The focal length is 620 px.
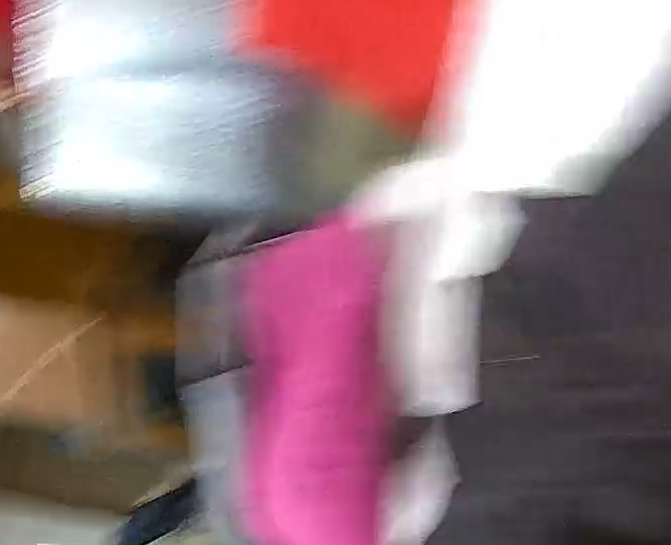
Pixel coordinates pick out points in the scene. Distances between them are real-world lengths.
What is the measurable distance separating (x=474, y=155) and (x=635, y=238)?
12.10 inches

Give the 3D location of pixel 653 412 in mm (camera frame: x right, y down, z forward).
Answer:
(144, 56, 246)

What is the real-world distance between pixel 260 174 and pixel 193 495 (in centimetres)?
60.8

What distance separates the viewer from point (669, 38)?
0.964 ft

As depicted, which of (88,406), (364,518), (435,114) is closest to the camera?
(364,518)

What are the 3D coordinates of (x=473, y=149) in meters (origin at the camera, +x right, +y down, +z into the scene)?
(0.134, -0.122, 0.583)

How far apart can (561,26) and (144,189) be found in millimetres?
828

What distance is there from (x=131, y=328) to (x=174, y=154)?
12.32 inches

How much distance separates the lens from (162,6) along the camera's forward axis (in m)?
0.858

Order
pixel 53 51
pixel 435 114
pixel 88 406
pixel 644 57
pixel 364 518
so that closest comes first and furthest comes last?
pixel 644 57 → pixel 364 518 → pixel 435 114 → pixel 53 51 → pixel 88 406

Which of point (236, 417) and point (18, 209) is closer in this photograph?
point (236, 417)

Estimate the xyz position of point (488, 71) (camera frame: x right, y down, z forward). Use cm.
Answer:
(14.8, -19.6, 56.4)

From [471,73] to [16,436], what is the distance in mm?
4941

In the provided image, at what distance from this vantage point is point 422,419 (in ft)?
1.962

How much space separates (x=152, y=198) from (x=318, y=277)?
24.04 inches

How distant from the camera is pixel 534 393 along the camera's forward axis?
1.162 feet

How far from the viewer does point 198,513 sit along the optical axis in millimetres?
1051

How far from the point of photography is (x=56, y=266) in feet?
3.584

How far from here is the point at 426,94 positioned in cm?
71.4

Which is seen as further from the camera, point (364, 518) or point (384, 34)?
point (384, 34)

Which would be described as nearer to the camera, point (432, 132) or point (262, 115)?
point (432, 132)

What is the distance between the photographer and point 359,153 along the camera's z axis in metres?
1.067

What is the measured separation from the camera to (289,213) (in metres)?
1.133
